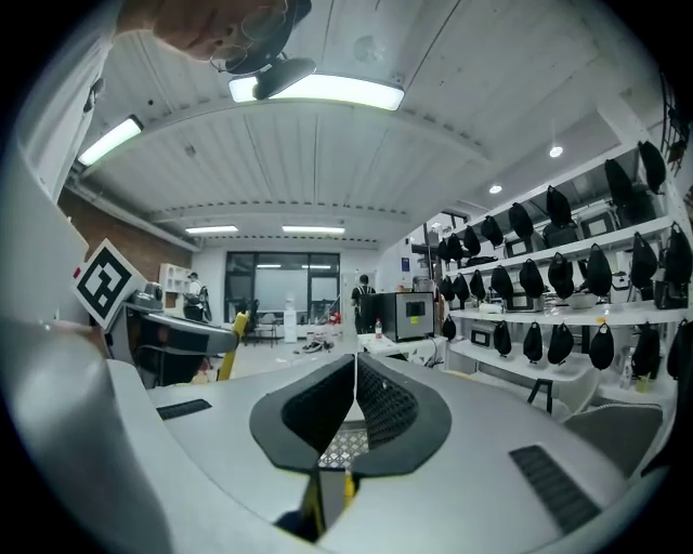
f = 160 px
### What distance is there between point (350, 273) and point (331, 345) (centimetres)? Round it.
207 centimetres

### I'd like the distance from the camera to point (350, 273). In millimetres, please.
4707 millimetres

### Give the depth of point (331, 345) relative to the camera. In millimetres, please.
3598 millimetres

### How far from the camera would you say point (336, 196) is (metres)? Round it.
2.58 metres

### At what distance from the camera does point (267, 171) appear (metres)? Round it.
1.86 metres

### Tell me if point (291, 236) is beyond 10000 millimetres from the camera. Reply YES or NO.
NO

